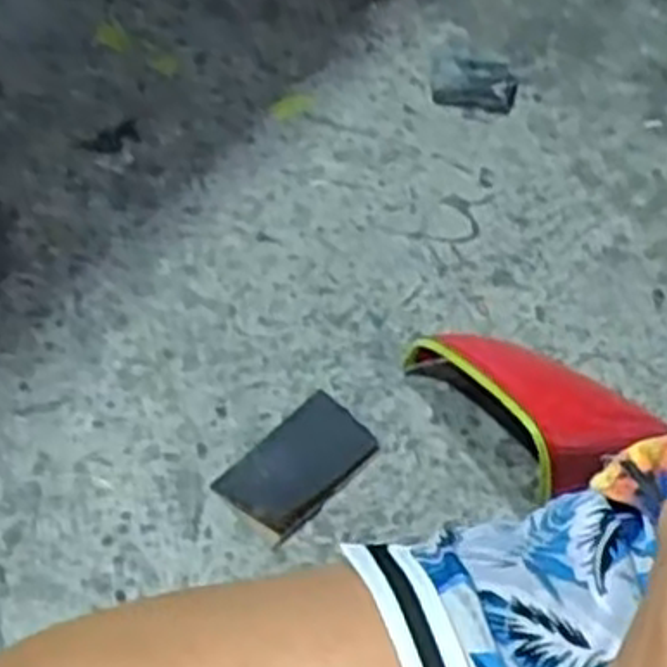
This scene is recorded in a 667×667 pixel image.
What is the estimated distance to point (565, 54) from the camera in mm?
1098

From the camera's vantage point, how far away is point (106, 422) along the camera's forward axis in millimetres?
896

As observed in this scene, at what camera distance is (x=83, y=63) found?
3.589ft

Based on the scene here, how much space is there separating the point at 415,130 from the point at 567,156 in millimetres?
140

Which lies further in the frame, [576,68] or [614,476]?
[576,68]

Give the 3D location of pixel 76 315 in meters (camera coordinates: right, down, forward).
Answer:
(-0.211, -0.014, 0.949)

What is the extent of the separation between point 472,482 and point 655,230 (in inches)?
11.62

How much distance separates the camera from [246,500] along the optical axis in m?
0.851

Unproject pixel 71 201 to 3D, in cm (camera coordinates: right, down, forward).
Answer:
(-22.9, -11.5, 101.4)

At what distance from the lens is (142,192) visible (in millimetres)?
1018

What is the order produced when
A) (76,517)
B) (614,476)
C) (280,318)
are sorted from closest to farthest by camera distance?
1. (614,476)
2. (76,517)
3. (280,318)

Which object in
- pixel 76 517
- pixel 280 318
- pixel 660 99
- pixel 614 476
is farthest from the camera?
pixel 660 99

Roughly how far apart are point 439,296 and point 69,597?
0.379 metres

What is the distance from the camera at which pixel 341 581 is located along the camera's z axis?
430 millimetres

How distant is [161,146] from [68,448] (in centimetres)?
30.8

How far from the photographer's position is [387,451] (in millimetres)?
876

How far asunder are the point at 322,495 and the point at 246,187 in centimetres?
31.2

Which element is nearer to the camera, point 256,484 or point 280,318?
point 256,484

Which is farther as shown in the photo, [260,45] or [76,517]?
[260,45]

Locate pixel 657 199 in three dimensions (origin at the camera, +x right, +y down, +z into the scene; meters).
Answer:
(0.290, -0.120, 1.005)

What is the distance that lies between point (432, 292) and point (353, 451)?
16.3 cm

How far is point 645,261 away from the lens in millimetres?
965

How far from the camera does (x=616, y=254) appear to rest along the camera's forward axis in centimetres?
97.2
